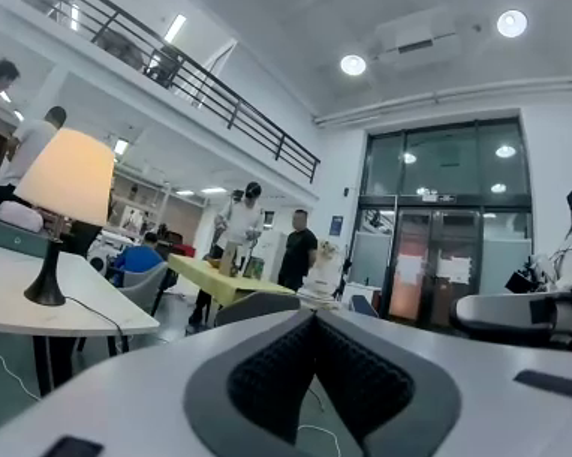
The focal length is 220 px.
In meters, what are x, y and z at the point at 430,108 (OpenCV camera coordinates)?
(2.863, -2.358, 3.574)

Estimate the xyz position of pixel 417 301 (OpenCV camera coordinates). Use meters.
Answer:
(2.236, 1.332, 3.507)

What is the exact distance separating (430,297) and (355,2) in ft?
16.769

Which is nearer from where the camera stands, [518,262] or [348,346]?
[348,346]

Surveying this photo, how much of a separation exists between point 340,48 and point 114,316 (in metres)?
4.822

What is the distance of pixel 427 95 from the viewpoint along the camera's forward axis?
11.168 ft

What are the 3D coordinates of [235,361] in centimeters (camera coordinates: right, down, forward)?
(-1.7, 4.4, 7.1)

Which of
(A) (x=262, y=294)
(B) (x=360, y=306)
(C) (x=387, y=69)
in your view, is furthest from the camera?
(C) (x=387, y=69)

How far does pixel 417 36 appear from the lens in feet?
8.374

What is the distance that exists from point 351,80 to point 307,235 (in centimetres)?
349.1

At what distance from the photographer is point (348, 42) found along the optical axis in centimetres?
321.3

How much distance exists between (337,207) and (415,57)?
10.877 ft

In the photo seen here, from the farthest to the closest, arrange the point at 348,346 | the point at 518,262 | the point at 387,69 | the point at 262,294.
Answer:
the point at 387,69
the point at 518,262
the point at 262,294
the point at 348,346

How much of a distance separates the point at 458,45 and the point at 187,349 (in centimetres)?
484.6

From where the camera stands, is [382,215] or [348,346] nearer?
[348,346]

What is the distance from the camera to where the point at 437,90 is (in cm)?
339.8

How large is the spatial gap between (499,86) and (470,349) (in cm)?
509.9

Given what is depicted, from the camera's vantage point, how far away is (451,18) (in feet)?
6.808

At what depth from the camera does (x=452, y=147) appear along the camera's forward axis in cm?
357.3

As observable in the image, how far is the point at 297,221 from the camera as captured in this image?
10.560 feet

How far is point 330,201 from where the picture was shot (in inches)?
187.23

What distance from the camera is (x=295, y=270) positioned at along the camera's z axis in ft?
9.700

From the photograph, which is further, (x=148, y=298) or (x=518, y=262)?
(x=518, y=262)
